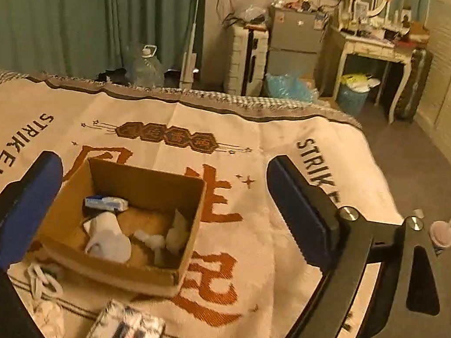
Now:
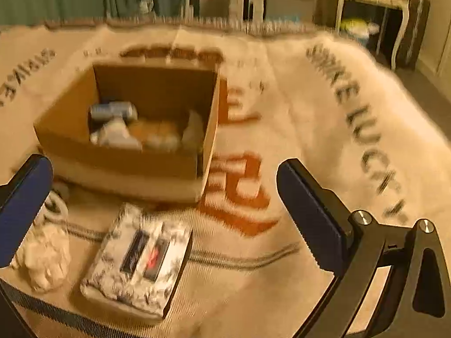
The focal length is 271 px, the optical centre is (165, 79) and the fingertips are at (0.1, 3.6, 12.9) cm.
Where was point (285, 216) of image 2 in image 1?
[247, 314]
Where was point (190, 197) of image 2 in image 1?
[166, 294]
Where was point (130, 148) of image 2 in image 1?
[115, 262]
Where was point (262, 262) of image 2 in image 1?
out of view
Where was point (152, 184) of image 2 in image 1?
[134, 284]
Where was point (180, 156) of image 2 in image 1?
[160, 275]
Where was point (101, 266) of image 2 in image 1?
out of view
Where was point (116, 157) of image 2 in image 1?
[104, 265]
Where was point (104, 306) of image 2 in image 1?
out of view
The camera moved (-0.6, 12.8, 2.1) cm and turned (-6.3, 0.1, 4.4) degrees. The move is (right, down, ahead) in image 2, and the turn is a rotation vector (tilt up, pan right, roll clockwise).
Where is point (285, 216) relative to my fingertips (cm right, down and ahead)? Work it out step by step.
In image 1: (247, 314)
Lens distortion: too large to triangulate
Depth ≈ 28.6 cm
Right of the camera ≈ 15.2 cm
Down from the camera ≈ 17.4 cm
Offset = (right, down, depth) - fingertips = (15.2, 17.4, 28.6) - (0.1, 3.6, 12.9) = (15.1, 13.8, 15.7) cm
Between the fingers? no
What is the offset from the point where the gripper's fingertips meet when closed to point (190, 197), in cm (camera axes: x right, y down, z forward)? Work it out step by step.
In image 1: (166, 294)
Lens distortion: too large to triangulate
Depth ≈ 30.4 cm
Right of the camera ≈ 3.0 cm
Down from the camera ≈ 14.3 cm
Offset = (right, down, depth) - fingertips = (3.0, 14.3, 30.4) - (0.1, 3.6, 12.9) = (2.9, 10.7, 17.5) cm
Between the fingers? no
